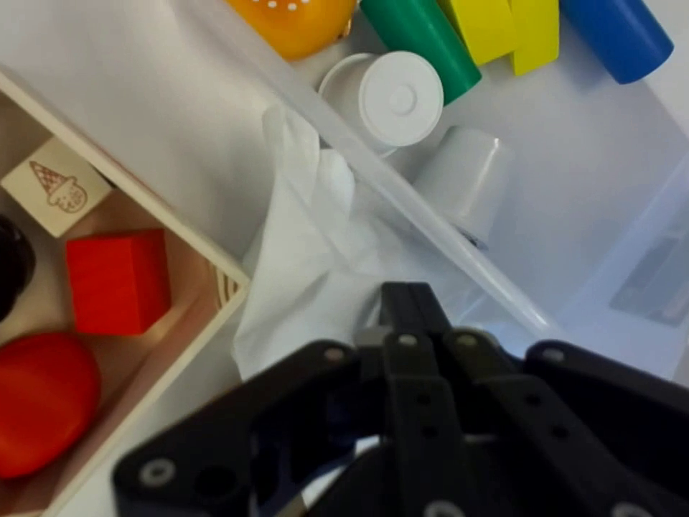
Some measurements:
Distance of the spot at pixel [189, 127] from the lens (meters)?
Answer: 0.239 meters
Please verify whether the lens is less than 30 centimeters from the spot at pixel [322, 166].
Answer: yes
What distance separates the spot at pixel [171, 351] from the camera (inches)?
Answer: 8.3 inches
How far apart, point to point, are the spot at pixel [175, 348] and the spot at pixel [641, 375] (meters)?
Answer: 0.160 meters
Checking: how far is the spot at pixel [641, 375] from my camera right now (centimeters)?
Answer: 11.7 centimeters
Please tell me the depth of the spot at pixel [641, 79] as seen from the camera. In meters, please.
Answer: 0.310 meters
